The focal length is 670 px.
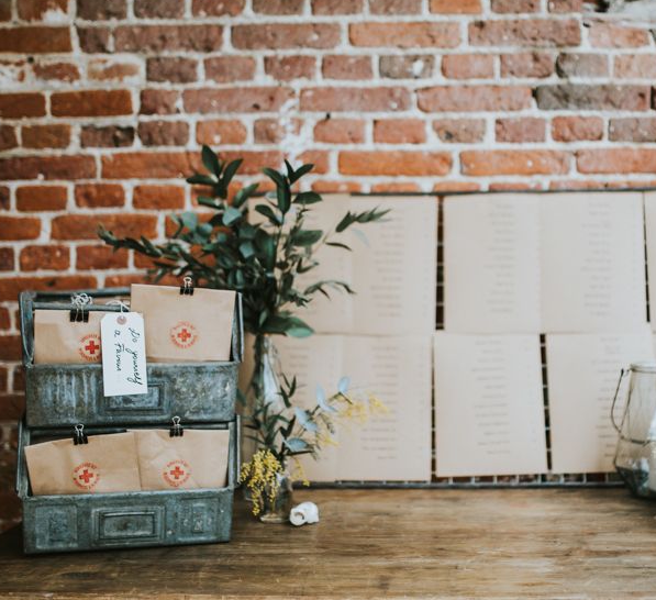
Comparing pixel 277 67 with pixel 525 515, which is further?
pixel 277 67

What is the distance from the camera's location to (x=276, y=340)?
1.84 meters

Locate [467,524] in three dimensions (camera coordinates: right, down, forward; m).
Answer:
(0.31, 0.50, 1.48)

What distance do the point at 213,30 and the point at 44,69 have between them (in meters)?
0.49

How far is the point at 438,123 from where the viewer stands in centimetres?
189

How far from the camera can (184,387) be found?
137 cm

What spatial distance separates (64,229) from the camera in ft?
6.22

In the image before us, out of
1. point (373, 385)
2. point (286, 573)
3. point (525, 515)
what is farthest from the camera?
point (373, 385)

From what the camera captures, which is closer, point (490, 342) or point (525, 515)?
point (525, 515)

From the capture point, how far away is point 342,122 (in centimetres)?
188

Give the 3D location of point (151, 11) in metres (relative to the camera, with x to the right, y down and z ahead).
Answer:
(-0.49, -0.80, 1.87)

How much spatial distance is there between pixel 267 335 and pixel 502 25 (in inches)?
42.1

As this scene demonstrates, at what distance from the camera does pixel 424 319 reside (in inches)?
72.8

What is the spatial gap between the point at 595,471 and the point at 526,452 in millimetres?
189

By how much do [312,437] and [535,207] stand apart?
2.87 feet

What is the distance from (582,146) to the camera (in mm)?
1895

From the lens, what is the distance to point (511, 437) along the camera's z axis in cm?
182

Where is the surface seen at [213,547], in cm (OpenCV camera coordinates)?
(-23, 50, 134)

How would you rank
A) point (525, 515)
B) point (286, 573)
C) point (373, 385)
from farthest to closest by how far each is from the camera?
point (373, 385) → point (525, 515) → point (286, 573)

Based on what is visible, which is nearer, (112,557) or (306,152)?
(112,557)

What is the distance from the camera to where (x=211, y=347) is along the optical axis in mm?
1397

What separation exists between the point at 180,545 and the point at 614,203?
4.67 feet

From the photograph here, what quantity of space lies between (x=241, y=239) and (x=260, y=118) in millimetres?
466
